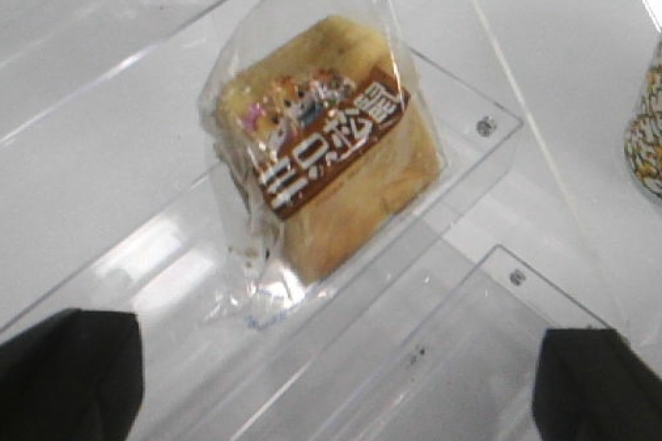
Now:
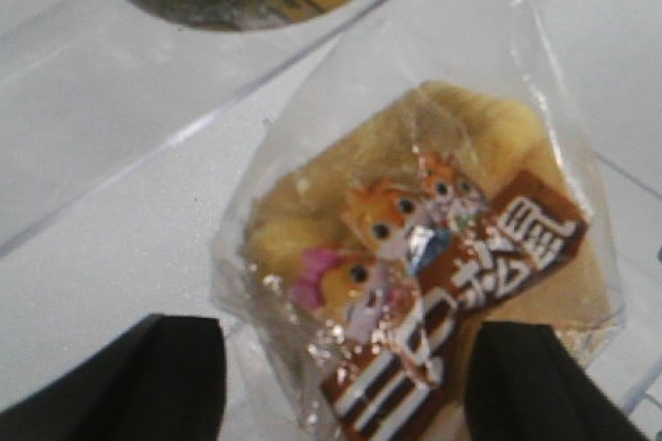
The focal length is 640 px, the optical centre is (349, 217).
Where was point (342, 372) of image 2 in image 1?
[263, 163]
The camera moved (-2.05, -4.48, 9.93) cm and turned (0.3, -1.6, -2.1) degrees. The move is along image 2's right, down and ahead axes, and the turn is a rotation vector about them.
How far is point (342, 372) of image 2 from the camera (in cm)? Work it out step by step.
Same point in image 1: (263, 163)
Lens distortion: small
With the camera's turn undone = (263, 163) rotated by (-0.3, 1.6, 2.1) degrees = (283, 164)
Disparity in y = 164 - 372 = -208 px
Pixels from centre = 164 - 217 = -53 px
Depth = (focal length * move down - pixels from centre * move ahead) / disparity = (640 * (-4.48) - (-53) * 9.93) / (-208) = (-2867.2 - (-526.29)) / (-208) = -2340.91 / (-208) = 11.3 cm
